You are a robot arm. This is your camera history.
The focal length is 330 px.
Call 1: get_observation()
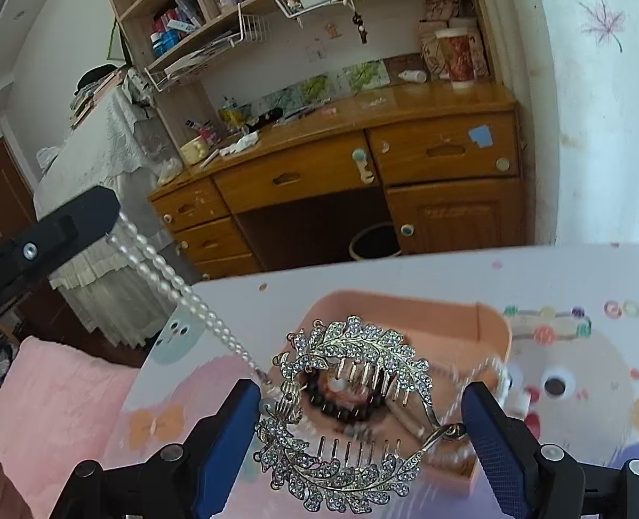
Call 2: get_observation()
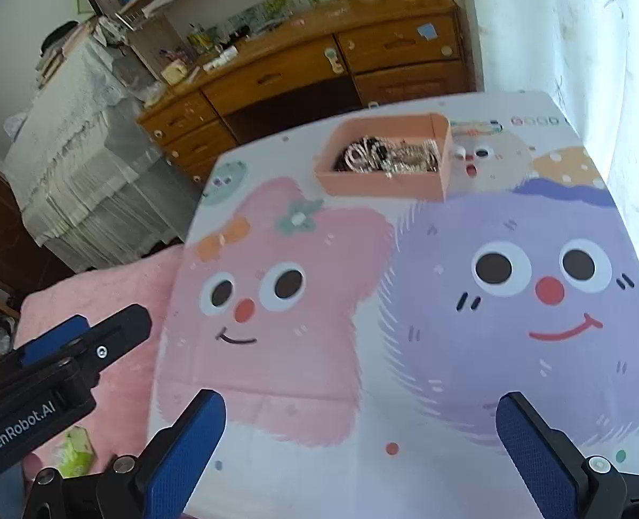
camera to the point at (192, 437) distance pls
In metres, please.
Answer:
The camera is 0.08 m from the point at (192, 437).
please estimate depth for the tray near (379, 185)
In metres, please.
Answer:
Looks like 0.42 m.
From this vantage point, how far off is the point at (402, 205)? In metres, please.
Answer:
Around 0.41 m.
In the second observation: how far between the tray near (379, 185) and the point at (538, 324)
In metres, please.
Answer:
Roughly 0.26 m in a straight line.
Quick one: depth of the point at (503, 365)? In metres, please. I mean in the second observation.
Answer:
0.27 m, roughly.
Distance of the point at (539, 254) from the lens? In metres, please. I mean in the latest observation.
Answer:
Somewhere near 0.31 m.
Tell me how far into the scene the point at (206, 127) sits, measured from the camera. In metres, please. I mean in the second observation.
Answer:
The point at (206, 127) sits about 1.17 m away.
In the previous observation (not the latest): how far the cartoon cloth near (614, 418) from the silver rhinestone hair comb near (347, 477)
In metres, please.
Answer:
Somewhere around 0.22 m.
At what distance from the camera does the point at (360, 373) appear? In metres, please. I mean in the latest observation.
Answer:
That's 0.32 m.
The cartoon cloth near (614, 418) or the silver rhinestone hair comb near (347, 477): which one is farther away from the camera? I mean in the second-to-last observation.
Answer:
The cartoon cloth, by depth.
